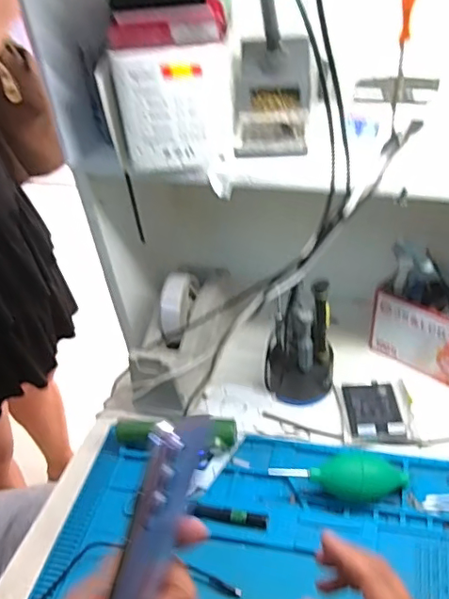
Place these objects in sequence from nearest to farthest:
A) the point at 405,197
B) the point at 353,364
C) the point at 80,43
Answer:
the point at 405,197 < the point at 80,43 < the point at 353,364

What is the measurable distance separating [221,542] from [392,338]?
1.125 feet

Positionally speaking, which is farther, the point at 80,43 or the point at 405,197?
the point at 80,43

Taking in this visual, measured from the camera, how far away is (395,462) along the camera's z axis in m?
0.548

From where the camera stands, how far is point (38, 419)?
1243mm

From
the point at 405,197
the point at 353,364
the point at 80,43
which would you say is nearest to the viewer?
the point at 405,197

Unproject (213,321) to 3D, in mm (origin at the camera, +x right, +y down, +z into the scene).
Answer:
(-11, 39, 675)

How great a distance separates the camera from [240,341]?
0.753 metres

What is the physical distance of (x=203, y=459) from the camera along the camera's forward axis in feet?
1.891

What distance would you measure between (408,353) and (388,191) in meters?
0.252

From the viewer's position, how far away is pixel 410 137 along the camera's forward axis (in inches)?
20.02

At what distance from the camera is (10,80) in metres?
0.802

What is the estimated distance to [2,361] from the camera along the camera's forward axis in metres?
0.855

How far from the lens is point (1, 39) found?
76.9 centimetres

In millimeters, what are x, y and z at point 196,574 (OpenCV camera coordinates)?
(-27, 270, 474)

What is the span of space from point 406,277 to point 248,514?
1.101 feet

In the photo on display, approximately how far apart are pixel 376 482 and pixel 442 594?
0.121m

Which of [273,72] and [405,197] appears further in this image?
[273,72]

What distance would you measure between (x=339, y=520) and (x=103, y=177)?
1.446 feet

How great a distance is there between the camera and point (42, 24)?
51.7 cm

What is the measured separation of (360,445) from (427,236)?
0.999ft

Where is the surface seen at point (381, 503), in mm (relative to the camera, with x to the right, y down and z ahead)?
(167, 219, 522)
